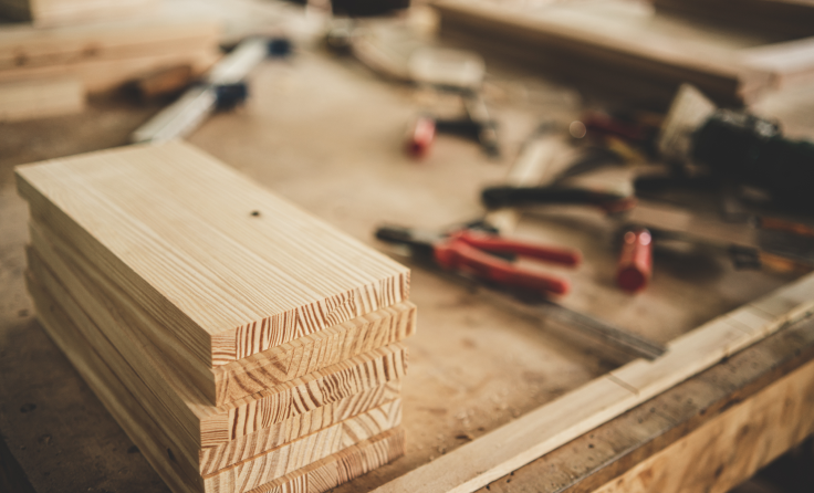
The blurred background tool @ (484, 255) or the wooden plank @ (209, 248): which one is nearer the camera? the wooden plank
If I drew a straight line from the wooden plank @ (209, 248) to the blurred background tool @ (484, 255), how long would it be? 27.3 centimetres
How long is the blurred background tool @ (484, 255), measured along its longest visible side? 17.1 centimetres
